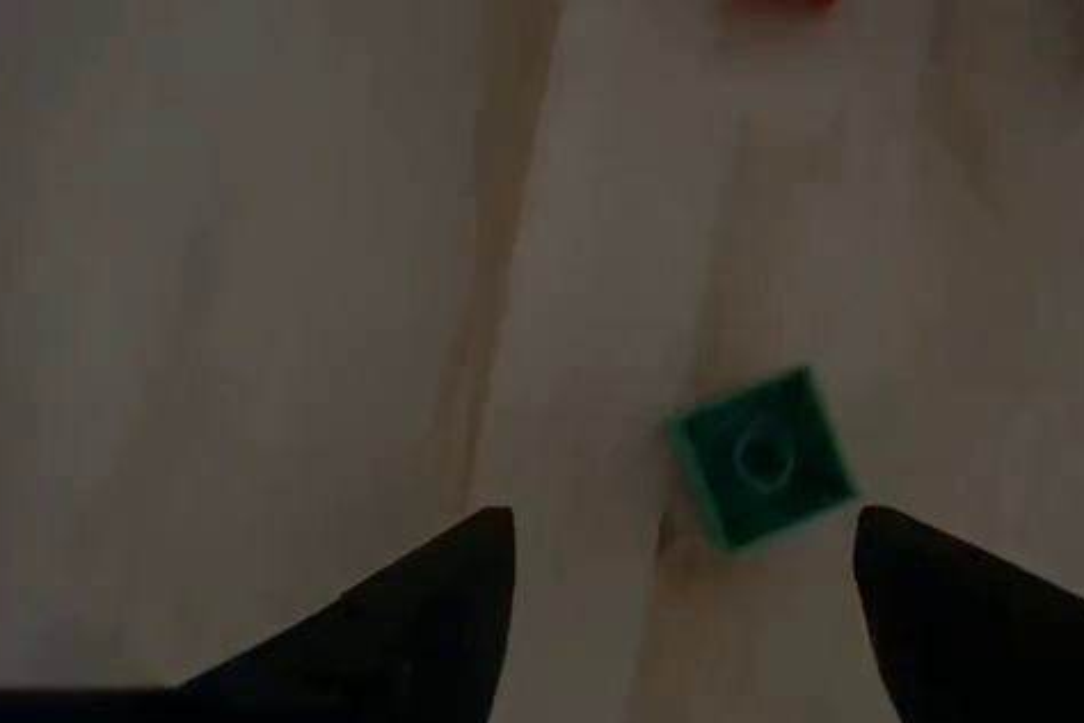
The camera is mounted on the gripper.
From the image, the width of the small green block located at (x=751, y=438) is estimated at 3.2 cm.
